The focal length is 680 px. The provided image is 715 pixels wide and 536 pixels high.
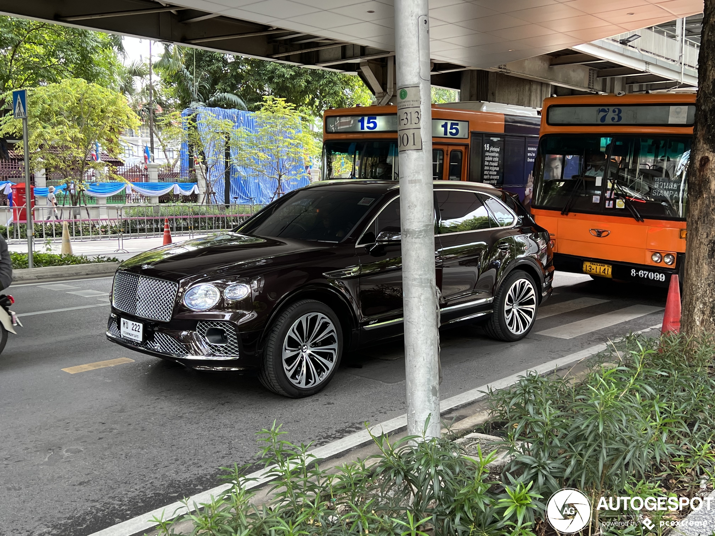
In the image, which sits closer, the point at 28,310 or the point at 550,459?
the point at 550,459

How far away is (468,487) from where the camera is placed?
9.18ft

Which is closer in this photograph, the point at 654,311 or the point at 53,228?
the point at 654,311

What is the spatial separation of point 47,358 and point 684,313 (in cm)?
596

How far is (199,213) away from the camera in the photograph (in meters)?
27.3

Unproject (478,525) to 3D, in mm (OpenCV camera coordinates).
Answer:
(501, 1063, 2803)

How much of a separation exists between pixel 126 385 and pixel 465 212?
383 cm

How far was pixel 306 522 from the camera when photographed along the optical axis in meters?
2.76

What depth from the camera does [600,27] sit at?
1661cm

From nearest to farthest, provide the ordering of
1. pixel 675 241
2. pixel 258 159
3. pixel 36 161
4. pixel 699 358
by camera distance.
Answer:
1. pixel 699 358
2. pixel 675 241
3. pixel 36 161
4. pixel 258 159

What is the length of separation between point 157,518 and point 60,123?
24.3 m

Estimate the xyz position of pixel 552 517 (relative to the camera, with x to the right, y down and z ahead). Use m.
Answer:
(0.86, 1.10, 3.00)

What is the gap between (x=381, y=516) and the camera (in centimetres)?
279

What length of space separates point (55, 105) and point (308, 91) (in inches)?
703

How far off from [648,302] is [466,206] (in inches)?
188

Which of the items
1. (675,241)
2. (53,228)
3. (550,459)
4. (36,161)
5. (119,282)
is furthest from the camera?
(36,161)

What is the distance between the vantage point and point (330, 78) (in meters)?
38.2

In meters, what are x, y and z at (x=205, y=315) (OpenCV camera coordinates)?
(-1.18, 0.37, 5.29)

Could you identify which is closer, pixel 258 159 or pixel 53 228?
pixel 53 228

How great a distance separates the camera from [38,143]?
25.0 m

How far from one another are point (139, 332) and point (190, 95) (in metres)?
40.9

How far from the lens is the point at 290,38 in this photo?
20531mm

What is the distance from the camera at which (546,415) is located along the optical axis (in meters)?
3.49
